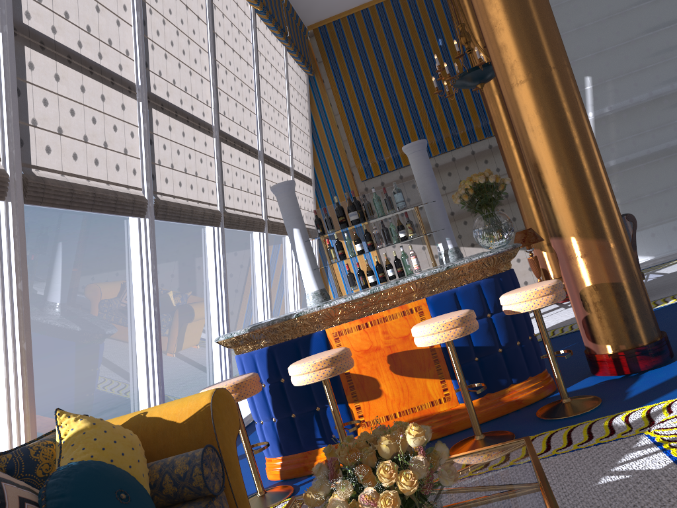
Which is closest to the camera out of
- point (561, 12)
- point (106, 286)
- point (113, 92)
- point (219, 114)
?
point (113, 92)

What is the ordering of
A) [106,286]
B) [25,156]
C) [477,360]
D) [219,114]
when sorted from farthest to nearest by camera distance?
[106,286]
[219,114]
[477,360]
[25,156]

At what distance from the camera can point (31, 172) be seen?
3.48 m

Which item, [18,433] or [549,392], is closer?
[18,433]

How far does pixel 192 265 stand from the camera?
2701 cm

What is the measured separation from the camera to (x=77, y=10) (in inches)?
159

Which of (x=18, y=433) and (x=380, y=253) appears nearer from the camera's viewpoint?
(x=18, y=433)

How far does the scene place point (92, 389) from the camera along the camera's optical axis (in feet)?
74.8

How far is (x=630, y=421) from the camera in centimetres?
307

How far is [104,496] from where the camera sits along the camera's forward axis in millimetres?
2031

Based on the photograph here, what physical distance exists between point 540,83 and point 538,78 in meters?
0.03

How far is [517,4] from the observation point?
13.1 ft

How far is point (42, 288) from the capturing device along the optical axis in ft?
73.5

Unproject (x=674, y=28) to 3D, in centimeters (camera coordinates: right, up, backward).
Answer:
(525, 376, -954)

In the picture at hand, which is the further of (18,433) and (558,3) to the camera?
(558,3)

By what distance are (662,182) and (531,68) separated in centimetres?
680

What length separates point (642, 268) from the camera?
935 centimetres

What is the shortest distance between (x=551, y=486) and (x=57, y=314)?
2331 cm

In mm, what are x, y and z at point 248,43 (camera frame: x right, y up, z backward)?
(-1328, 2796, -7563)

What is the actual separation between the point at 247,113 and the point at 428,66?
4172mm

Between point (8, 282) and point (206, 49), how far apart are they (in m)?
3.77

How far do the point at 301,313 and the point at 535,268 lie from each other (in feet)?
16.5

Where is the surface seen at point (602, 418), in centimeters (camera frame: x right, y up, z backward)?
(139, -87, -324)
